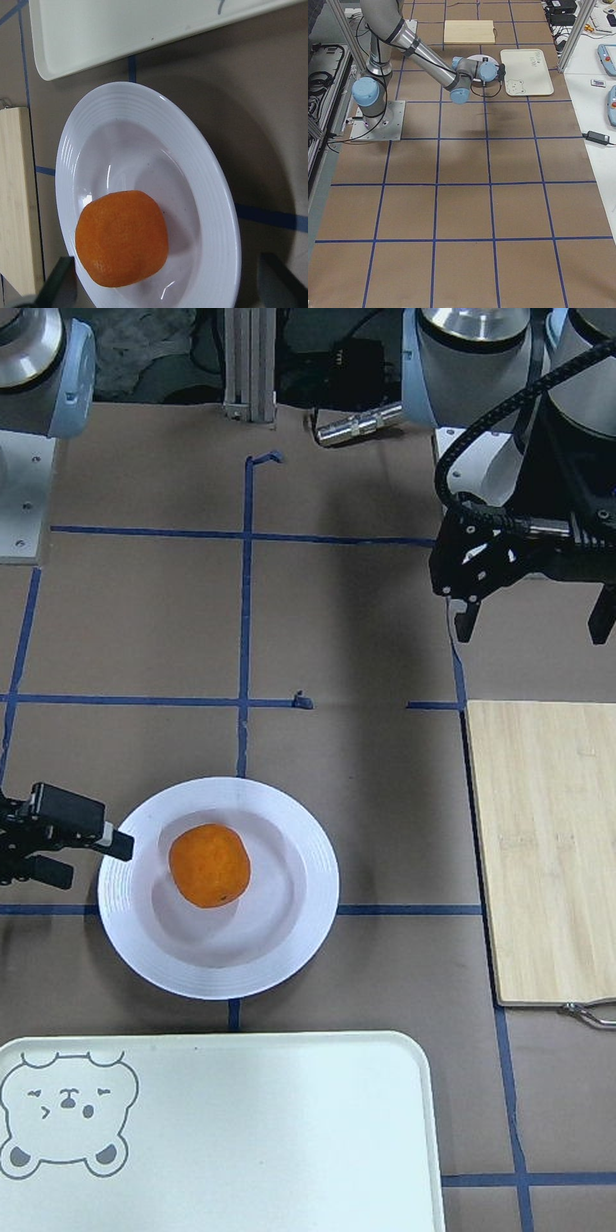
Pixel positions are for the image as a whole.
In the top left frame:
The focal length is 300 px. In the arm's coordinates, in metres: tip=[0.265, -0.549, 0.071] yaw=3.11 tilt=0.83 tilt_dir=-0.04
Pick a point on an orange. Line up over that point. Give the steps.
Orange: pixel (123, 237)
Going straight down, the gripper lands at: (209, 242)
Error right in the picture ≈ -0.052 m
Error up in the picture ≈ -0.003 m
Picture right, in the arm's axes = (cos(yaw), sin(yaw)) = (cos(3.11), sin(3.11)) = (-1.000, 0.032)
Picture up, in the arm's axes = (-sin(yaw), cos(yaw)) = (-0.032, -1.000)
Move = error right × picture right + error up × picture up = -0.052 × (-1.000, 0.032) + (-0.003) × (-0.032, -1.000) = (0.052, 0.001) m
Goal = tip + move = (0.265, -0.549) + (0.052, 0.001) = (0.317, -0.548) m
Distance to move = √(0.052² + 0.001²) = 0.052 m
Lined up before the move (within 0.02 m)? 0.052 ≥ 0.02, so no
